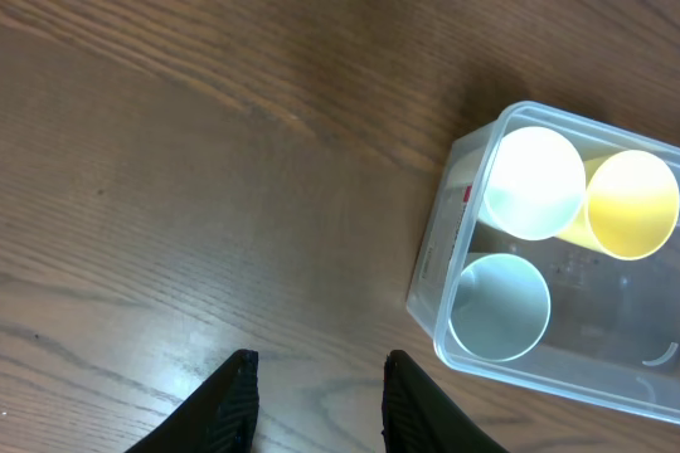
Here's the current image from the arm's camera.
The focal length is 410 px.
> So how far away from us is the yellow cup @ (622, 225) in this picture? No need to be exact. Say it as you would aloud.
twelve inches
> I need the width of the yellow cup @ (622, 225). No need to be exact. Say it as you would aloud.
three inches
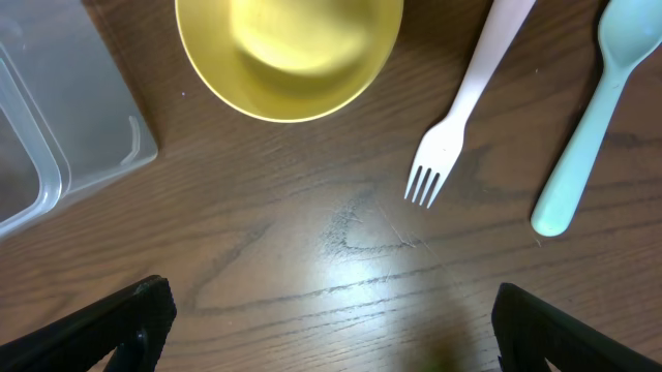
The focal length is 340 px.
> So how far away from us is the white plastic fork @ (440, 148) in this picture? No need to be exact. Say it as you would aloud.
eight inches
